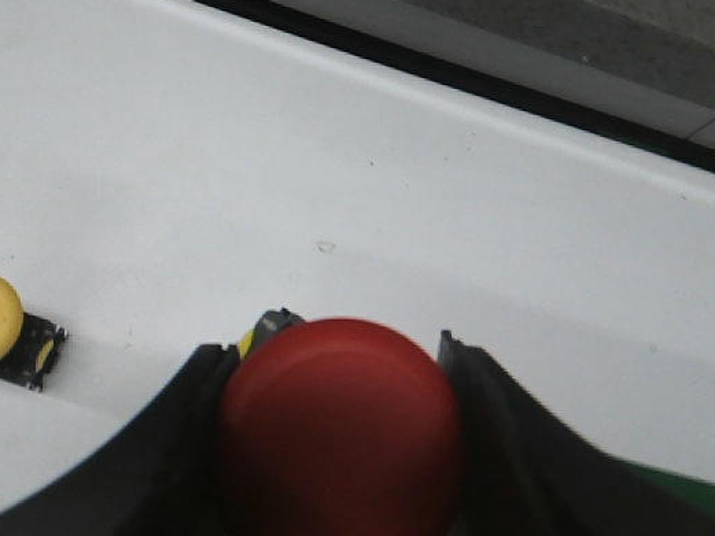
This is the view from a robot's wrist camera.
<question>In this photo, does the surface at (342, 395) lie less than 0.06 m from the point the shot was taken from? True or false?</question>
<answer>false</answer>
<question>How far does the surface at (247, 96) lie from the point of view of this shot, in m?</question>
<answer>roughly 0.362 m</answer>
<question>Roughly how far is the surface at (174, 36) from the surface at (675, 379) in the actual scene, in m?</question>
<answer>roughly 0.323 m</answer>
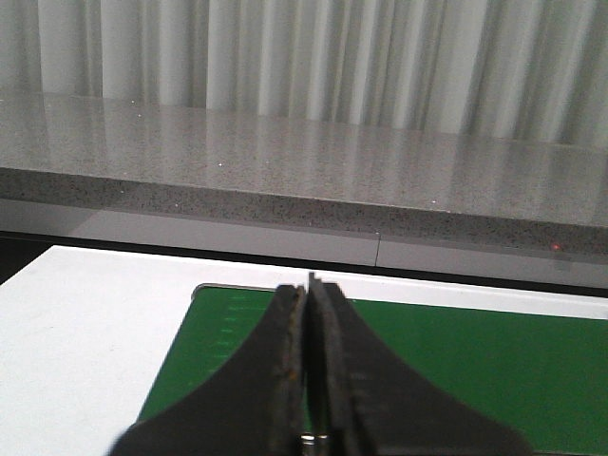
<question>In this photo, does the surface at (427, 343) lie less than 0.18 m from the point the shot was taken from? True or false?</question>
<answer>false</answer>
<question>How far does the surface at (390, 351) lie from the point of view of this shot, in m?</question>
<answer>roughly 0.081 m</answer>
<question>Roughly how far is the surface at (427, 343) from the surface at (589, 300) in the actual scene, in m?</question>
<answer>roughly 0.348 m</answer>
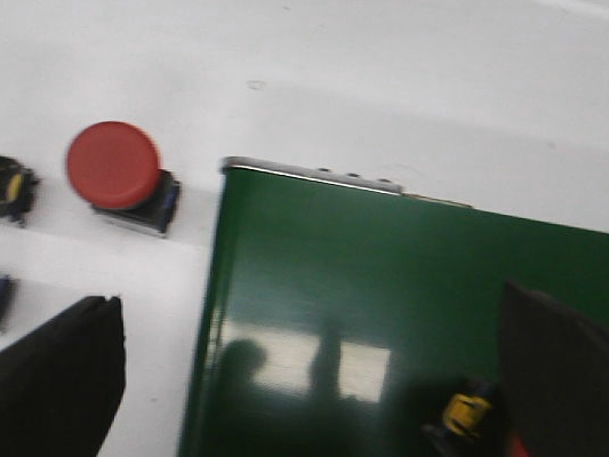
<question>In this photo, does the surface at (40, 362) lie less than 0.05 m from the point the shot was taken from? True or false?</question>
<answer>false</answer>
<question>How far does the surface at (191, 177) lie from the point of view of this shot, in m?</question>
<answer>roughly 0.311 m</answer>
<question>Roughly how far is the surface at (40, 362) from the surface at (297, 101) in the actual scene, in m?</question>
<answer>roughly 0.264 m</answer>
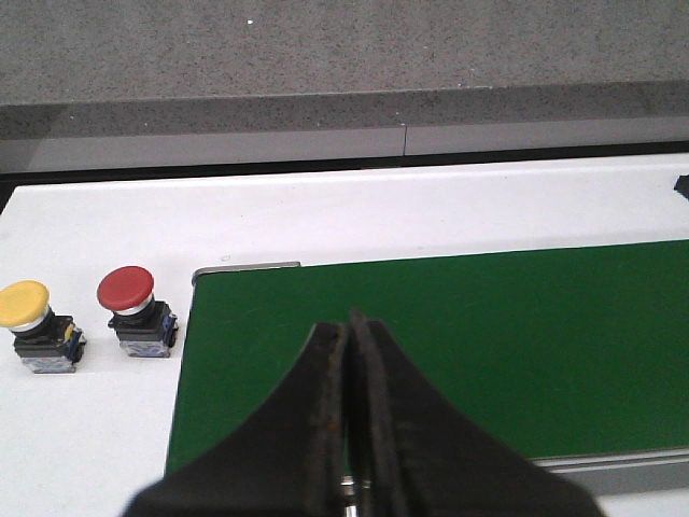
<question>In this photo, does the surface at (259, 219) lie less than 1 m from the point the shot was taken from? True or false?</question>
<answer>true</answer>
<question>How far does the surface at (240, 291) lie from the point of view of this shot, in m?</question>
<answer>roughly 0.374 m</answer>
<question>Roughly how far is the surface at (167, 430) from the surface at (240, 291) in the actual scene, in m?</question>
<answer>roughly 0.111 m</answer>
